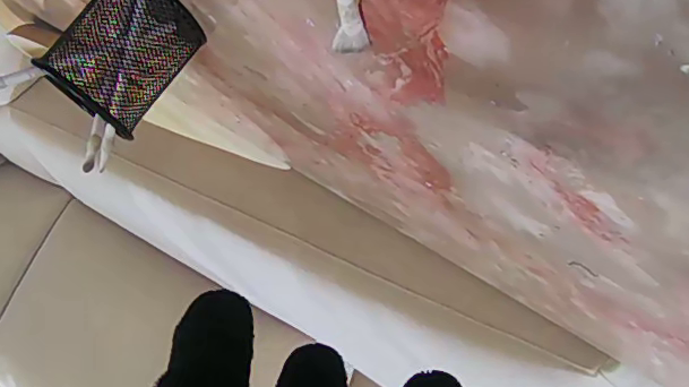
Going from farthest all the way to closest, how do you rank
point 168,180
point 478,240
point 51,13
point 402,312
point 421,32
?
point 51,13, point 168,180, point 402,312, point 478,240, point 421,32

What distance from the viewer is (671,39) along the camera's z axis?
189mm

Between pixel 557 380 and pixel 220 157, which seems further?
pixel 220 157

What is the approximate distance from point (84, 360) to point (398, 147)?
0.412 metres

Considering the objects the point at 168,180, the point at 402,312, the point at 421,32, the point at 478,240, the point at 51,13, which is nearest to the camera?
the point at 421,32

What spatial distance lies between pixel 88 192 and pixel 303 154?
10.99 inches

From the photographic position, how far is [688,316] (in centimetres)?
35.1

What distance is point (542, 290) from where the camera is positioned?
47.5cm

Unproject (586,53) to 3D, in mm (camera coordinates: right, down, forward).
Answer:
(78, -45, 217)

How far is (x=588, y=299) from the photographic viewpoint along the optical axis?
0.425 meters

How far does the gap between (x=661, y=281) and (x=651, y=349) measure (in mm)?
122

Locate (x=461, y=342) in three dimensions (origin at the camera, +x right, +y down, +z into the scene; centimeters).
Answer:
(9.9, 13.0, 54.3)

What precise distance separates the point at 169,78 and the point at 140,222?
20.7 centimetres

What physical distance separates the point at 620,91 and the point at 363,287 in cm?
37.3

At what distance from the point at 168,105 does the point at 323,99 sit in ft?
1.157

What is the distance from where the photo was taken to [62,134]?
77.8 cm

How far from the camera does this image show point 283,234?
597 mm

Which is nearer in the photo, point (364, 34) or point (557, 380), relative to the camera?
point (364, 34)

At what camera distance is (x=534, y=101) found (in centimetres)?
26.1

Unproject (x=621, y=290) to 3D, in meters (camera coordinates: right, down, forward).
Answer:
(0.160, 0.058, 0.379)

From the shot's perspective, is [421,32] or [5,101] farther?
[5,101]

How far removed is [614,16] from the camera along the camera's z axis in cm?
19.5

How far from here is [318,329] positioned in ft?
1.849
